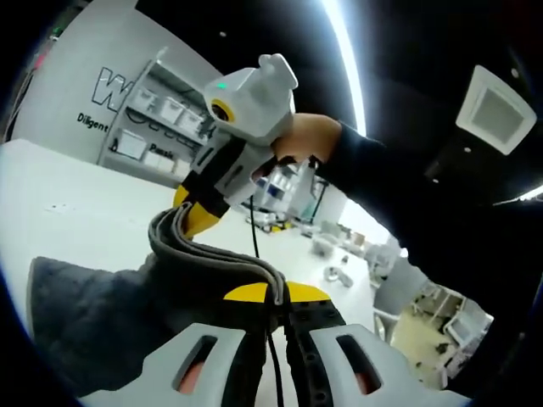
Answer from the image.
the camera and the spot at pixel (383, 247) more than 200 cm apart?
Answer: yep
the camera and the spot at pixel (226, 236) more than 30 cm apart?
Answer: yep
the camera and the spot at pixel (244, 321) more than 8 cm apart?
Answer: nope
